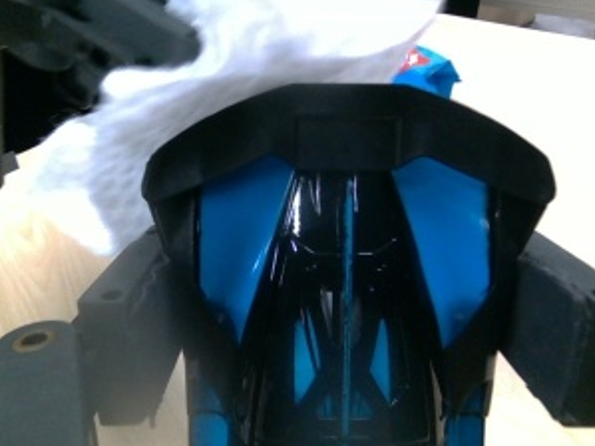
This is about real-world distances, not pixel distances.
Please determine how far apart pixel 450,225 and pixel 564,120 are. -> Around 0.332 meters.
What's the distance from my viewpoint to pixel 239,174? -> Roughly 0.072 meters from the viewpoint.
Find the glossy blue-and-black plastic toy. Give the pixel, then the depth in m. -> 341,281, 0.076 meters
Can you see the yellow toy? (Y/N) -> N
